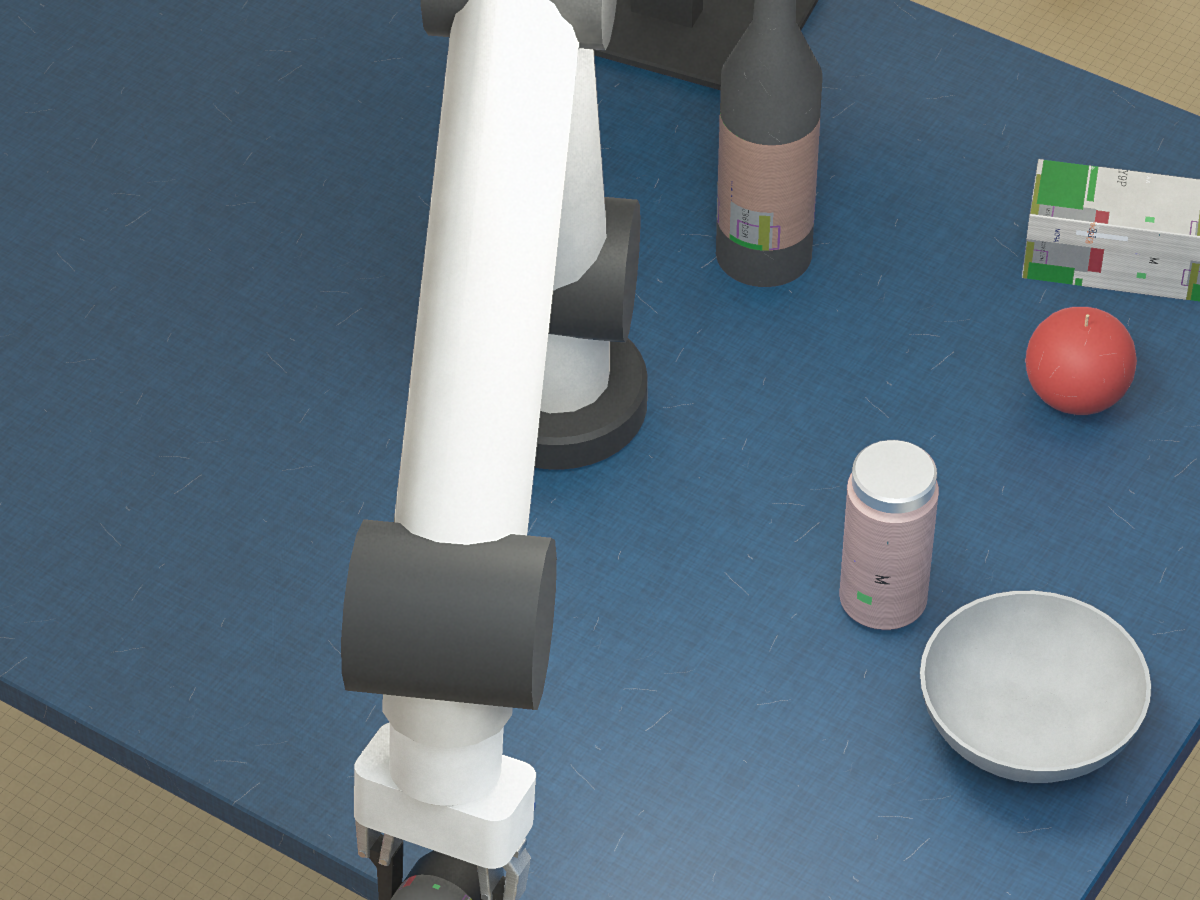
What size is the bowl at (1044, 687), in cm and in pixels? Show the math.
Actual size ≈ 15.6 cm
Endpoints: (921, 687), (1150, 687)
Size in pixels = 1150 − 921 = 229 px
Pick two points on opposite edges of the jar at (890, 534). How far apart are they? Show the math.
Actual size ≈ 6.2 cm
Endpoints: (844, 531), (933, 538)
Size in pixels = √((933 − 844)² + (538 − 531)²) = 89 px
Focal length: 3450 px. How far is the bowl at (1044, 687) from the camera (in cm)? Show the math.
Distance from the camera = focal length × actual size / size in pixels = 3450 × 15.6 / 229 = 235.0 cm
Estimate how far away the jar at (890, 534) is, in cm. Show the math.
Distance from the camera = focal length × actual size / size in pixels = 3450 × 6.2 / 89 = 240.3 cm
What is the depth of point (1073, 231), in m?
2.647
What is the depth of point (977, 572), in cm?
249.2
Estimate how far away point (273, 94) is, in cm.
284.1
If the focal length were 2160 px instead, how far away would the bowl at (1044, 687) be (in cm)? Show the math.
Distance from the camera = focal length × actual size / size in pixels = 2160 × 15.6 / 229 = 147.1 cm
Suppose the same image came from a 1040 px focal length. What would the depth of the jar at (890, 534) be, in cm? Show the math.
Distance from the camera = focal length × actual size / size in pixels = 1040 × 6.2 / 89 = 72.4 cm
